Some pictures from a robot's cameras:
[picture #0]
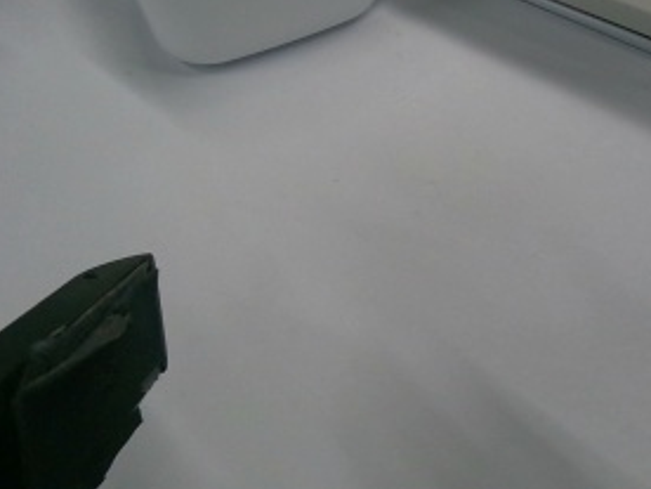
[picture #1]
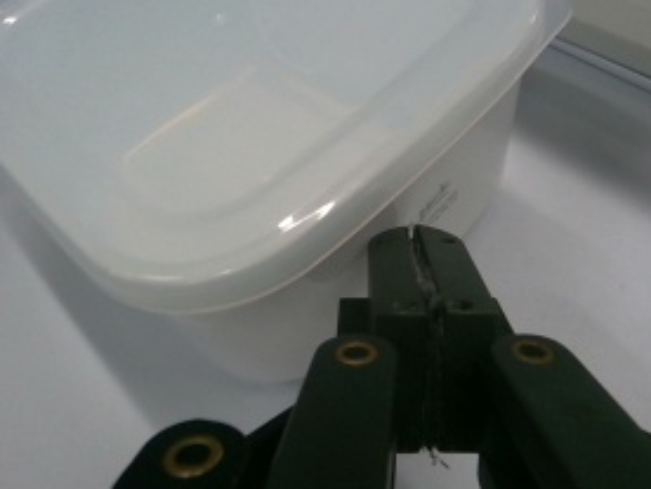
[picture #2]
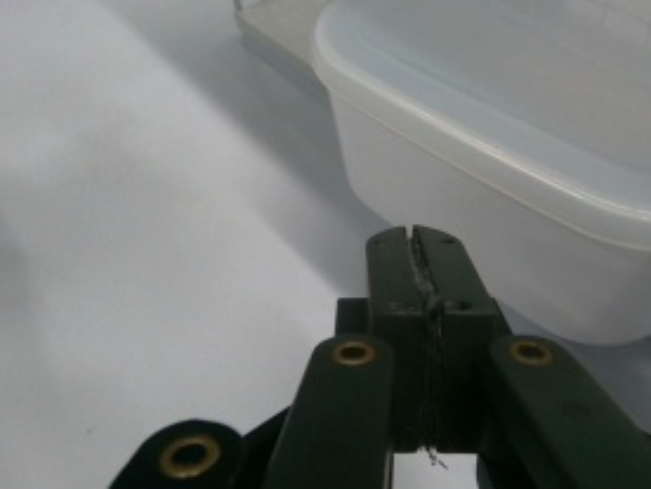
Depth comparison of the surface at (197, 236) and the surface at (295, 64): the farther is the surface at (295, 64).
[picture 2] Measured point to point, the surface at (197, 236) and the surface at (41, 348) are 2.6 inches apart.
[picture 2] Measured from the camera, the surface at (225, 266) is 7.9 inches away.
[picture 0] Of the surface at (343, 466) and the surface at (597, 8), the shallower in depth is the surface at (343, 466).
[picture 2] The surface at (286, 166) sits 9.0 inches from the camera.
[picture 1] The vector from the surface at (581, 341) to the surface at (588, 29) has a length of 4.3 inches.
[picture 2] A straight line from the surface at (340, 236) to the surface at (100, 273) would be 3.8 inches long.
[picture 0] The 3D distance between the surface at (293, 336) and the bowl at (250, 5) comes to 5.3 inches.
